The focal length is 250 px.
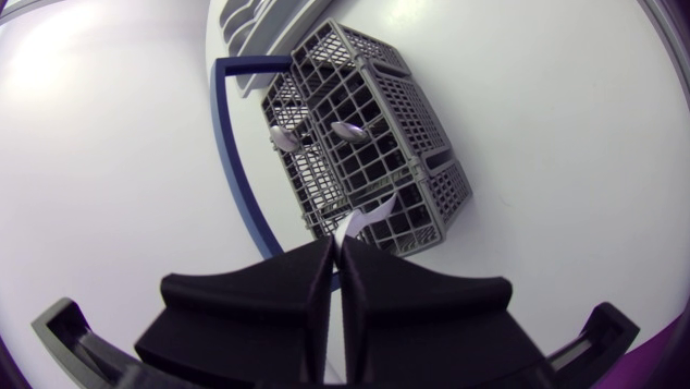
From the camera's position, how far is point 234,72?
18.5 centimetres

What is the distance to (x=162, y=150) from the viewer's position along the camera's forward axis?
1.735ft

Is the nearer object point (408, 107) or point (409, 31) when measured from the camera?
point (408, 107)

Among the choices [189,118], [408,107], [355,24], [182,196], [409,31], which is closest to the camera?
[408,107]

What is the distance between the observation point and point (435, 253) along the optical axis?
31.1 cm

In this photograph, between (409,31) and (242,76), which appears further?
(242,76)

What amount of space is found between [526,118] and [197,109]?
0.814m

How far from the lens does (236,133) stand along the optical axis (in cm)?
58.9

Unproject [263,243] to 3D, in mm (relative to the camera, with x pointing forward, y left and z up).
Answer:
(154, 53, -33)

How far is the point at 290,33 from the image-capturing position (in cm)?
31.9

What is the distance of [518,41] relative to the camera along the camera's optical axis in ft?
0.572

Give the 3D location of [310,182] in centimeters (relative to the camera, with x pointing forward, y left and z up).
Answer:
(25.6, 3.6, 1.2)

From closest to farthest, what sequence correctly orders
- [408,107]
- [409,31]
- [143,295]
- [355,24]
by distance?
[408,107] → [409,31] → [355,24] → [143,295]

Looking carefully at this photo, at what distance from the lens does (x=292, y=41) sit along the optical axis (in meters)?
0.355

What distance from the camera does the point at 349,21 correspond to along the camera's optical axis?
0.974ft

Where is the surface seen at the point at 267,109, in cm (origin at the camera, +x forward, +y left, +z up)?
(27.3, 9.3, 10.1)

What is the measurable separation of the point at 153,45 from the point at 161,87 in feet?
0.780

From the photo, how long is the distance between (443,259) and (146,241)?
60.4 cm

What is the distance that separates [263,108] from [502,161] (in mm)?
286

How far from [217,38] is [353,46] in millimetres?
672

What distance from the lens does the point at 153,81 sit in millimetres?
556

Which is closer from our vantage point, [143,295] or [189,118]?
[143,295]

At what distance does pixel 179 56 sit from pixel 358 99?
870 millimetres
